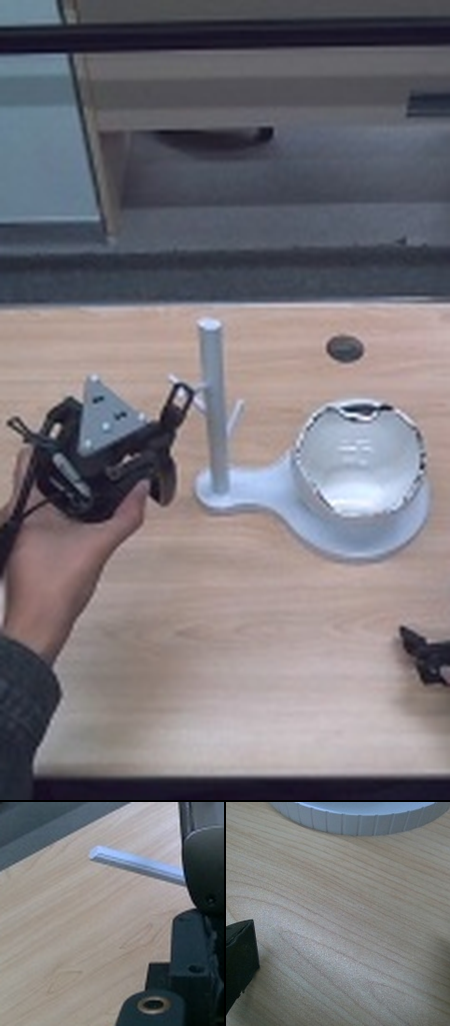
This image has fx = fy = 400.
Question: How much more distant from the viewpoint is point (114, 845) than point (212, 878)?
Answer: 34.9 cm

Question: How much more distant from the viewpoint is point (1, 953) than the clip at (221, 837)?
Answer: 28.8 cm

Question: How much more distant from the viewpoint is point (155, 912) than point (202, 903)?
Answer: 25.6 cm

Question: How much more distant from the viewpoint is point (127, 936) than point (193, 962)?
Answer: 27.3 cm

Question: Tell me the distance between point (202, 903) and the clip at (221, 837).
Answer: 1.9 cm

